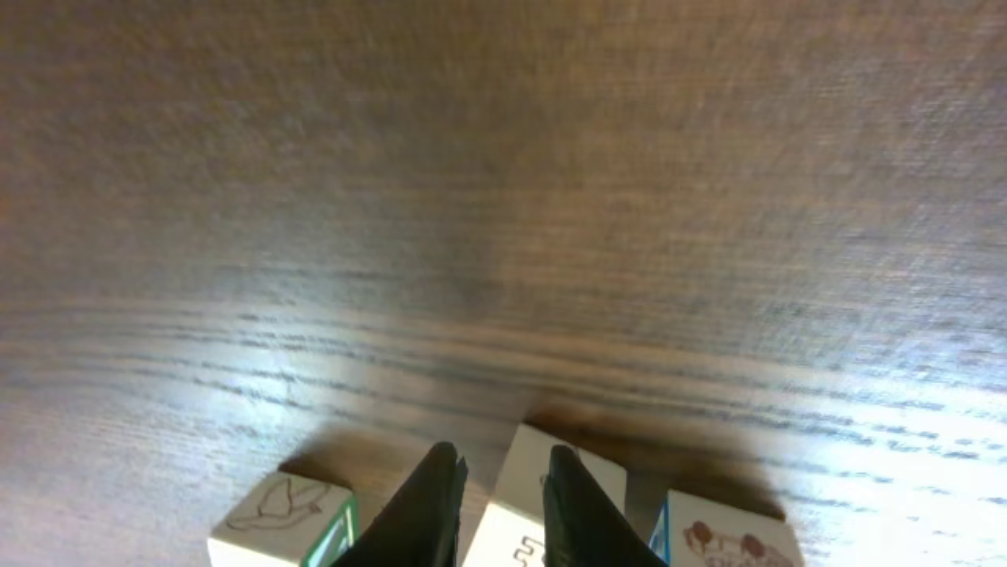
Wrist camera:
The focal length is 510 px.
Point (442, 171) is 0 cm above the work surface.
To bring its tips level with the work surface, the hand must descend 4 cm.
